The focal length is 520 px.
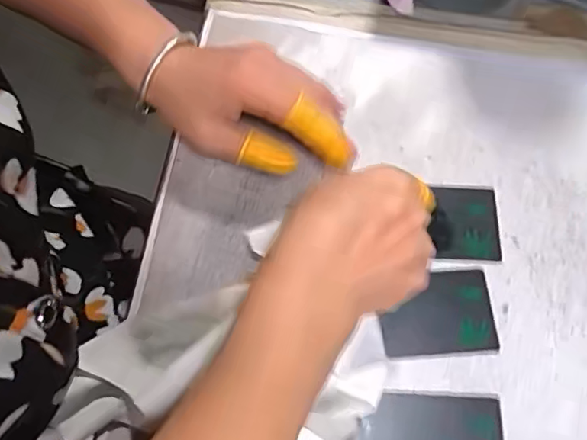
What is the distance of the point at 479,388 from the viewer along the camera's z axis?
304 mm

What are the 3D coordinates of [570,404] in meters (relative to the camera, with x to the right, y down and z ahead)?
(0.155, 0.103, 0.304)

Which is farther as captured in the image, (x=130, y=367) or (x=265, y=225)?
(x=265, y=225)

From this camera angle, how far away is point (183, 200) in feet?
1.07

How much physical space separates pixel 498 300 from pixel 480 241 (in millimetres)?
37

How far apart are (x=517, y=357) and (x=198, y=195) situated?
213mm

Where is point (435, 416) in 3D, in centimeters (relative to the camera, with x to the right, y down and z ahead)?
(7.9, 10.9, 30.0)

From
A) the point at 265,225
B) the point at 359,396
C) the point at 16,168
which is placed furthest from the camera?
the point at 265,225

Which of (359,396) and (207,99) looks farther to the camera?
(207,99)

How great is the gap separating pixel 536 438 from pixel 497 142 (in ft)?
0.58

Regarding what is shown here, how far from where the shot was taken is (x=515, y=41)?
376mm

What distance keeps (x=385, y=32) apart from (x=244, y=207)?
17.0cm

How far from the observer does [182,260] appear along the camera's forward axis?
1.043ft

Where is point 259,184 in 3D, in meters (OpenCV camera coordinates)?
(-0.022, -0.023, 0.333)

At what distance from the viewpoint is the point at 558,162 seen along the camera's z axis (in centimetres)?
34.6

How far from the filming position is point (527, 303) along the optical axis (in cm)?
32.0

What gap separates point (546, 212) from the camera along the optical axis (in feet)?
1.11

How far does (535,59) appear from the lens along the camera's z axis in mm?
372

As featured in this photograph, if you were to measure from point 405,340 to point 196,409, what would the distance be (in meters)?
0.14

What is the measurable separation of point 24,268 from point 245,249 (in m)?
0.14

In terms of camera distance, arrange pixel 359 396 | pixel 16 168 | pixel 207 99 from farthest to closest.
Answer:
pixel 207 99 > pixel 359 396 > pixel 16 168

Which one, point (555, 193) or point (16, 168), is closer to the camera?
point (16, 168)

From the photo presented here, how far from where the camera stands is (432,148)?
347mm
